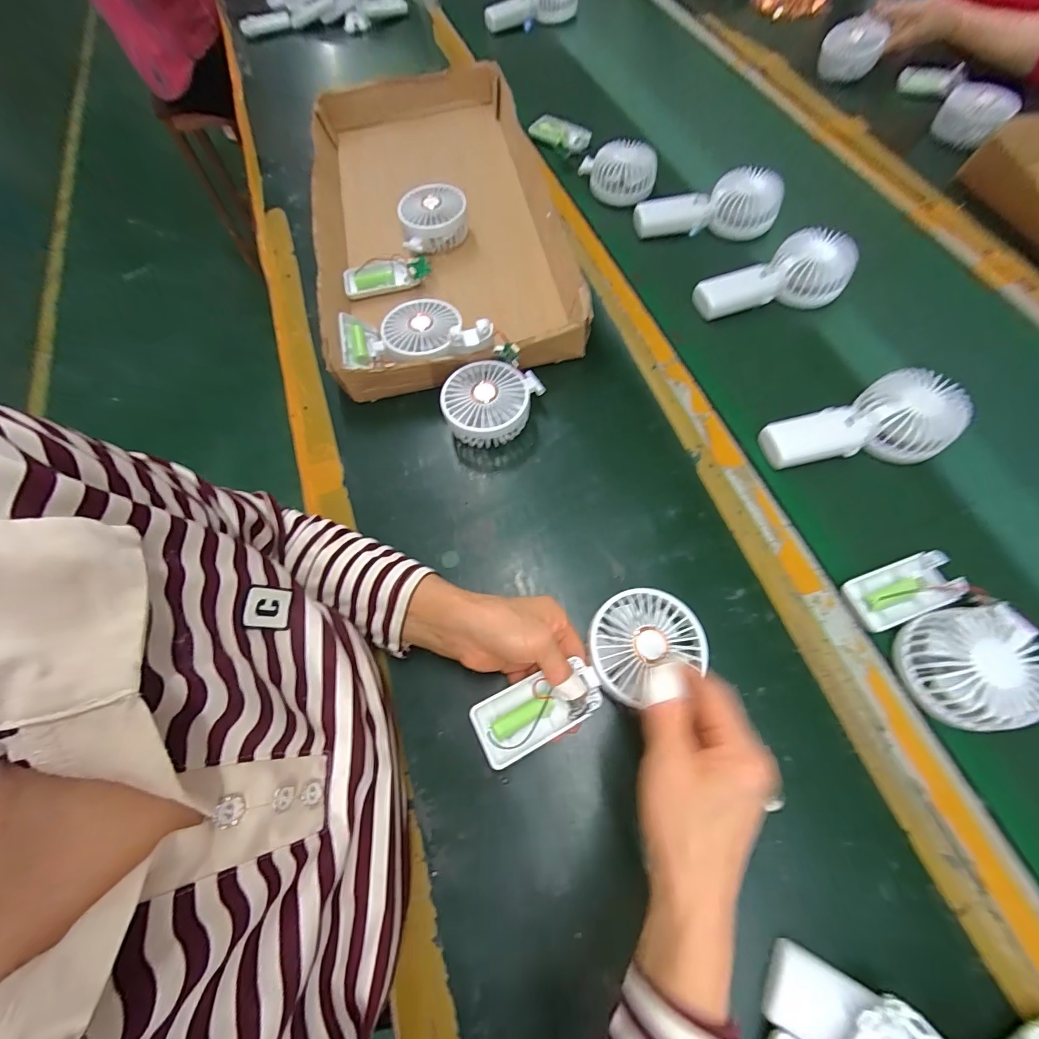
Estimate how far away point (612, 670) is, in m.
0.32
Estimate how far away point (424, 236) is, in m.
0.55
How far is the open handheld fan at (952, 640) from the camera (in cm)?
34.7
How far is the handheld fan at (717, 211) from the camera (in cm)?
57.0
